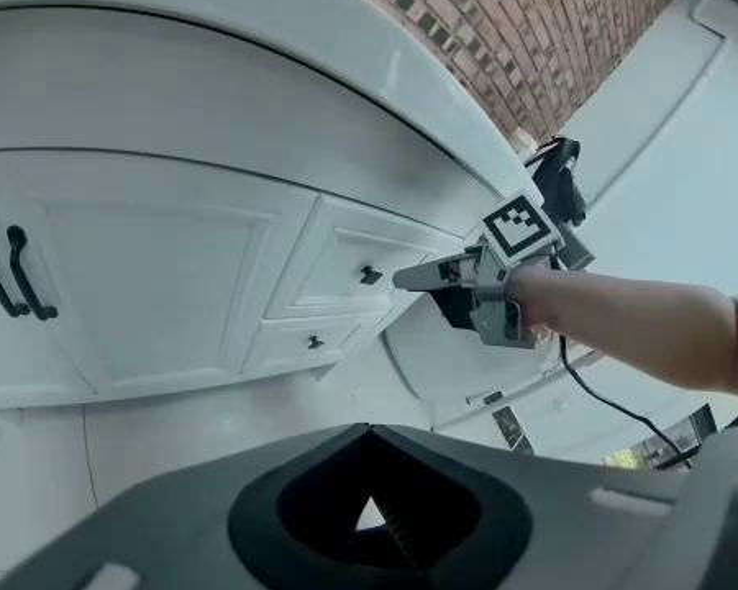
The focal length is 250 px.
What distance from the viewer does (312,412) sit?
2.378ft

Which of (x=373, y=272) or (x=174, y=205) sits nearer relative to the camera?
(x=174, y=205)

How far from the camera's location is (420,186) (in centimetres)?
28.1

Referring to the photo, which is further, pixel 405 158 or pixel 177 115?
pixel 405 158

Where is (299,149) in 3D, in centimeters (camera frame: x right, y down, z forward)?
(-5.8, -12.2, 18.6)

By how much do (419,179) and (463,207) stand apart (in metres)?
0.115

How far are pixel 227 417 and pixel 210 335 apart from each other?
0.385m

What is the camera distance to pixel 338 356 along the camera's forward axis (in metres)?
0.674

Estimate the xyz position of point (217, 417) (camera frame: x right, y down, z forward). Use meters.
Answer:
(-0.404, 0.324, 0.552)

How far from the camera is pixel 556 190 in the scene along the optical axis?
68.3 cm

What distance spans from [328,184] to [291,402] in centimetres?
67.9

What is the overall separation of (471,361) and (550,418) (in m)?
0.733

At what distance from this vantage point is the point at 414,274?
301mm

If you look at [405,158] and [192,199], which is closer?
[192,199]

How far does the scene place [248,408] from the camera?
616mm

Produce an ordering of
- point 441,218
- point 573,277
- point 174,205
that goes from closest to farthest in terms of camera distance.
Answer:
point 174,205 → point 573,277 → point 441,218

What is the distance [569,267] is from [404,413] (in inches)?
31.31

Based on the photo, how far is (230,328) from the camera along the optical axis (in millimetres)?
343

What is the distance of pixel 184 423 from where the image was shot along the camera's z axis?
492 mm

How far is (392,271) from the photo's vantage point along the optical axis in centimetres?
41.9

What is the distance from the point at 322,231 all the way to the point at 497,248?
0.621ft

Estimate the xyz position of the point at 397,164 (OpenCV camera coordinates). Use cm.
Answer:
(3.0, -13.6, 24.1)

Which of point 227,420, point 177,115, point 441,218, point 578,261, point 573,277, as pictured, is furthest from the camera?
point 578,261
